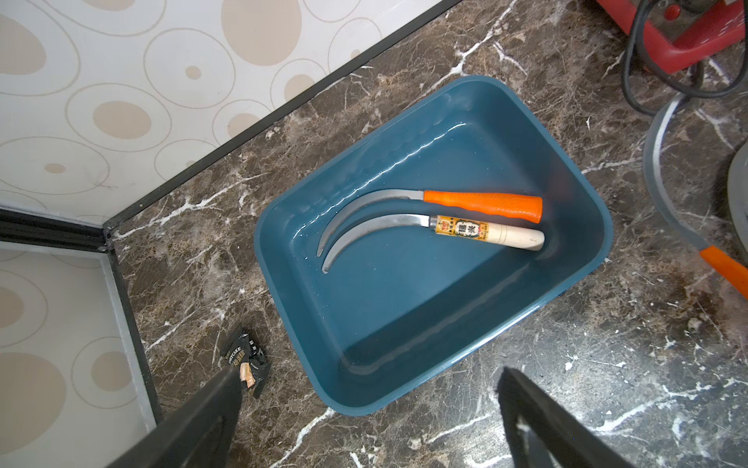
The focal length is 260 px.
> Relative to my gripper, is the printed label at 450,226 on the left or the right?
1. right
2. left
1
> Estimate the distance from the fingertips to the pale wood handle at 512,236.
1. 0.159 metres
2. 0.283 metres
2
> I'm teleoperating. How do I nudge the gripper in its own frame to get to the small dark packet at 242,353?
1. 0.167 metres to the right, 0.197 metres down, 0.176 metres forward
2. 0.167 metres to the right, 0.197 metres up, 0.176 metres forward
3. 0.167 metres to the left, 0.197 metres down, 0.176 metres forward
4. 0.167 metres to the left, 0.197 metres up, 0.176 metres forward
3
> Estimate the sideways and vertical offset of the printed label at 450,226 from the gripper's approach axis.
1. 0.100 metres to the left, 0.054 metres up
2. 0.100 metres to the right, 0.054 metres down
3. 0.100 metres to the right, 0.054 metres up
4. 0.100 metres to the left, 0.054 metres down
2
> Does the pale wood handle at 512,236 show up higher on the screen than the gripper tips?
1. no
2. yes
2
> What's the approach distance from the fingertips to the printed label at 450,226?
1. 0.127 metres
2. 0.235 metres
2
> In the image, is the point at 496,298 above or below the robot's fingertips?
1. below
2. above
2
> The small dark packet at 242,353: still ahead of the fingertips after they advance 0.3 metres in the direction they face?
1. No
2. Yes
1
